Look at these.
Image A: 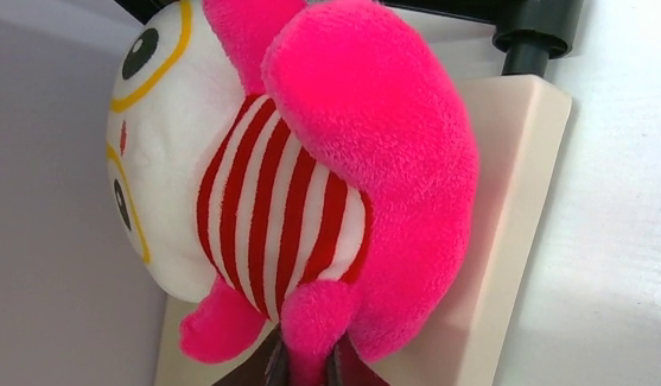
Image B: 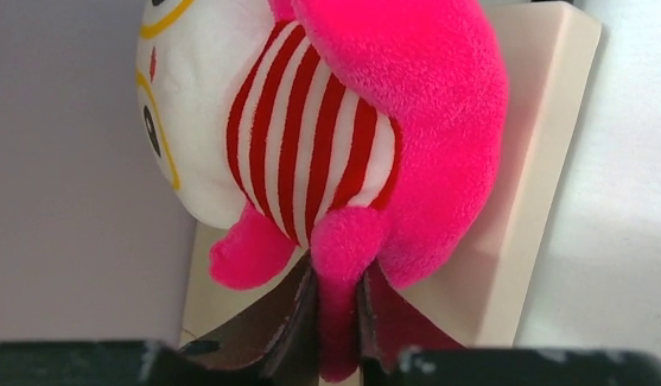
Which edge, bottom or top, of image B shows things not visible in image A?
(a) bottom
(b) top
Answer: a
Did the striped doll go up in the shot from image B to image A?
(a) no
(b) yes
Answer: a
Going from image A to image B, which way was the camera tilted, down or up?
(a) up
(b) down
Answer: b
